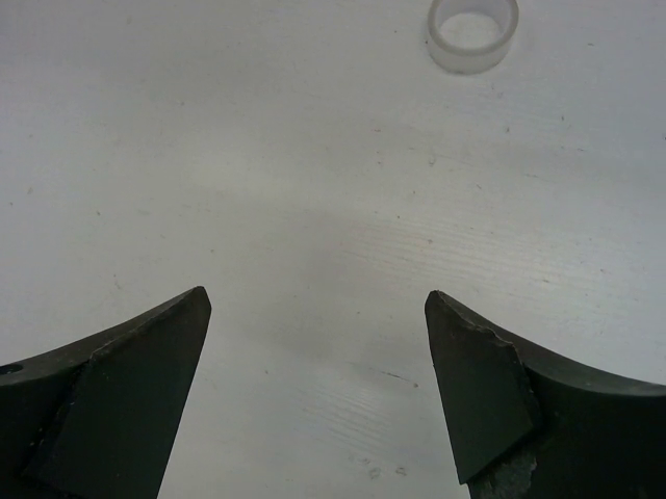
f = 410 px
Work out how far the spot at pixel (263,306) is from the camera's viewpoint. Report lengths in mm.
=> Around 256 mm.
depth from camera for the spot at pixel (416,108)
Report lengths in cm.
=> Around 25.3 cm.
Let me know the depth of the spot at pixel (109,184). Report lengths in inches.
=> Around 11.6 in.
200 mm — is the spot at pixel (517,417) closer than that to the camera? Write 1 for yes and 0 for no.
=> 1
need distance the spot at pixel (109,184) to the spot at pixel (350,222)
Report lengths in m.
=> Around 0.181 m.
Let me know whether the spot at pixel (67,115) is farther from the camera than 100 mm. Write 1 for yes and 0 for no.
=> 1
